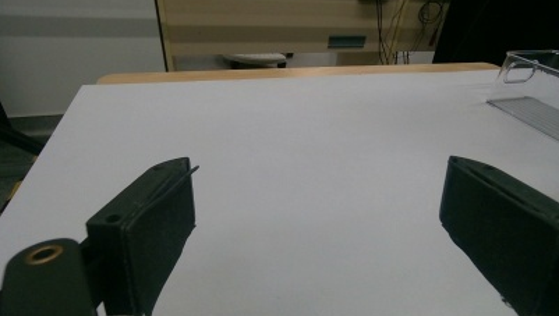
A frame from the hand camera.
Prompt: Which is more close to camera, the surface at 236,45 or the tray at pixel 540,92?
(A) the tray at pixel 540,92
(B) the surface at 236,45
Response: (A)

